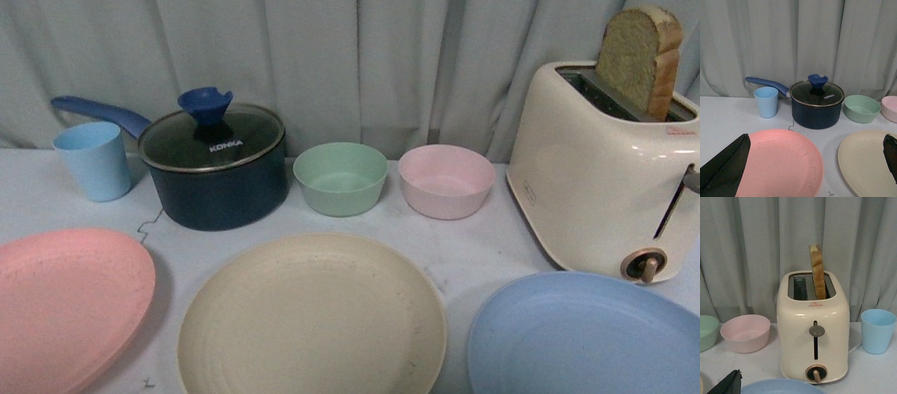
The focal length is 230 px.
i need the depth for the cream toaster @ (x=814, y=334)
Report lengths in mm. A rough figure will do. 345
